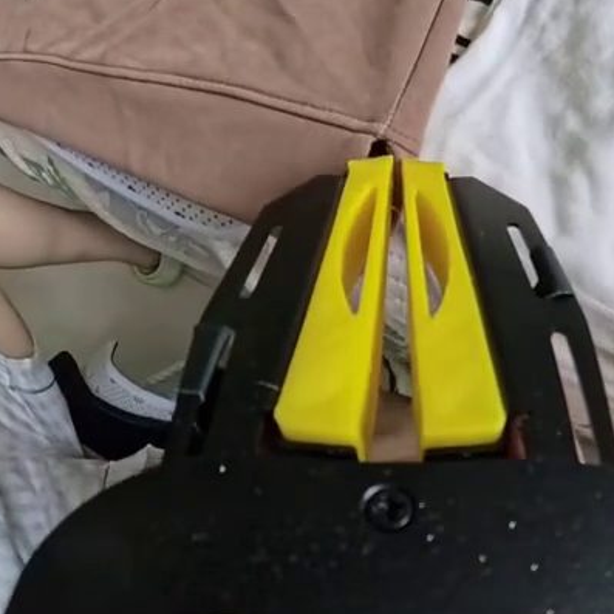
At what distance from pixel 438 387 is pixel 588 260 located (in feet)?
0.47

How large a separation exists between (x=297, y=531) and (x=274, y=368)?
0.03 meters

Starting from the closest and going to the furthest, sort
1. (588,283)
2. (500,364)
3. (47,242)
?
(500,364) < (588,283) < (47,242)

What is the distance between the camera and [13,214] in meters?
0.68

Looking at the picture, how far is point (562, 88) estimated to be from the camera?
0.17 m

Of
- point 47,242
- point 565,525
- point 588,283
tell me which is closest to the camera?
point 565,525

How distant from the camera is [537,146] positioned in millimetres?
178

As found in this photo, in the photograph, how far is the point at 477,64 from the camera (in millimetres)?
193

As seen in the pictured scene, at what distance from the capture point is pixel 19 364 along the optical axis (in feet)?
1.75

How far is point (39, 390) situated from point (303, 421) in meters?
0.60

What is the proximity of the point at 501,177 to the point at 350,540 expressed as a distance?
180mm

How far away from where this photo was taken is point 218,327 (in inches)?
3.24

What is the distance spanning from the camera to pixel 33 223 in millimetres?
719

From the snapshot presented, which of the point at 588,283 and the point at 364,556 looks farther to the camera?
the point at 588,283

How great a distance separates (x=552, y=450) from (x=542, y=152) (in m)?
0.17

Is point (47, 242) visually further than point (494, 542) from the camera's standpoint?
Yes

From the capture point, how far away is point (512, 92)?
18.4 cm

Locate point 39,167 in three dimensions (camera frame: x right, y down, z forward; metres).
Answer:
(-0.337, -0.145, 0.476)

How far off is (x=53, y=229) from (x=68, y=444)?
1.383ft

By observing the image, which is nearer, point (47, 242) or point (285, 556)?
point (285, 556)

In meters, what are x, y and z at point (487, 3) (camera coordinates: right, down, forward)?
(0.104, -0.174, 0.198)

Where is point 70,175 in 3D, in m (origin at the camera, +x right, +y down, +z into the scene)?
(-0.232, -0.110, 0.383)

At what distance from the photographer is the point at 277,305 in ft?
0.27
